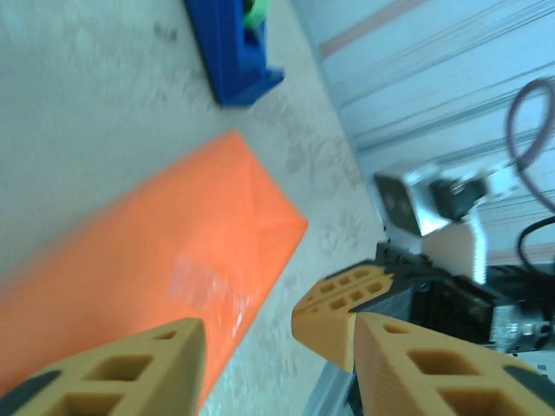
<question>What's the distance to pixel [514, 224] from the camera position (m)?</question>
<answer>0.647</answer>
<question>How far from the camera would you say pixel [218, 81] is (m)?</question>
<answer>0.372</answer>
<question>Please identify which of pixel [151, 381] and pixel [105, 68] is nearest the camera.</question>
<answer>pixel [151, 381]</answer>
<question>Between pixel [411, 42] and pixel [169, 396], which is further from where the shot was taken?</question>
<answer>pixel [411, 42]</answer>
